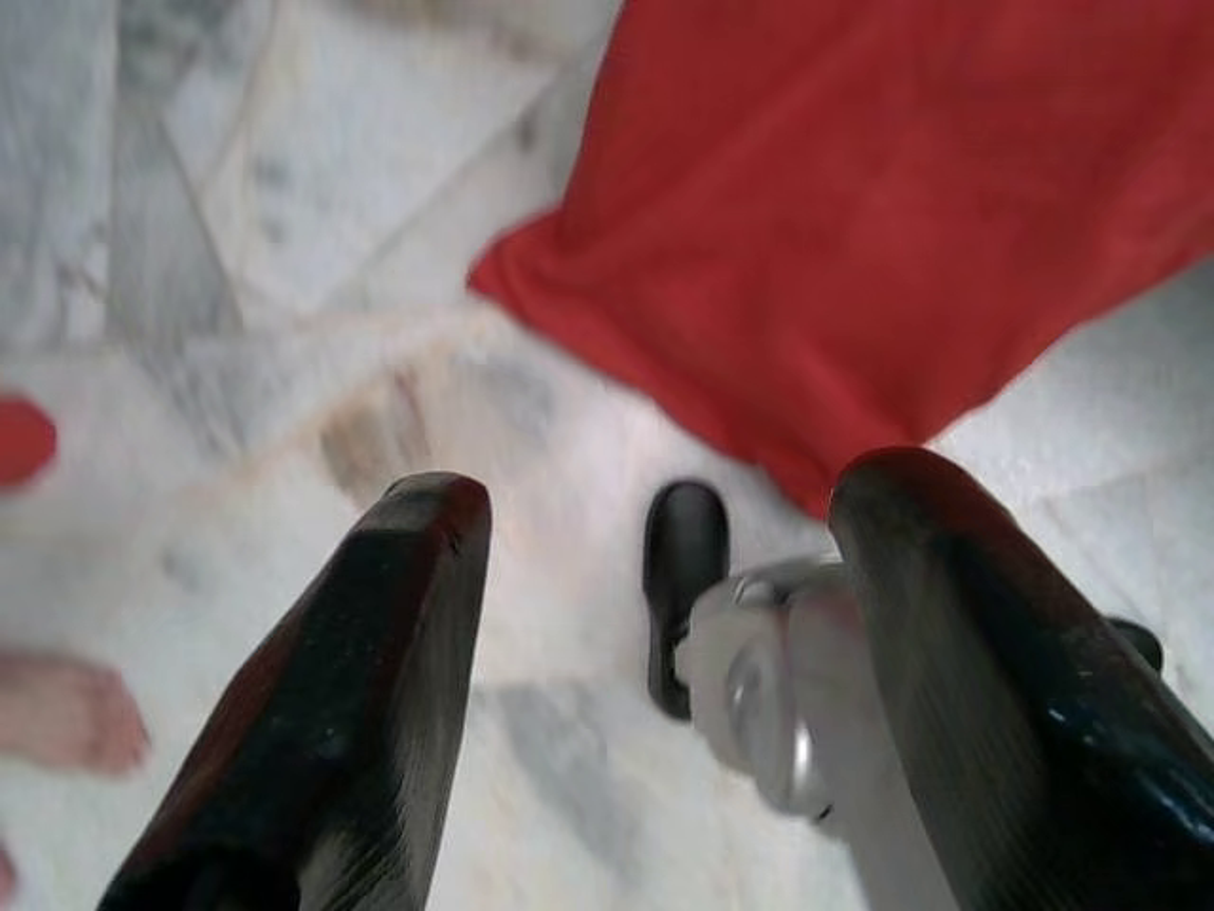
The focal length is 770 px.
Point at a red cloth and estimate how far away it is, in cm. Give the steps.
Pixel: (27, 431)
Endpoints: (28, 401), (28, 481)
Span in pixels = 481 - 401 = 80 px
Real span ~ 6.5 cm
Distance = focal length * real span / span in pixels = 770 * 6.5 / 80 = 62.6 cm
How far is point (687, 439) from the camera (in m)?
0.604
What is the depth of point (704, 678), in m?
0.356
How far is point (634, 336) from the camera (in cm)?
52.5
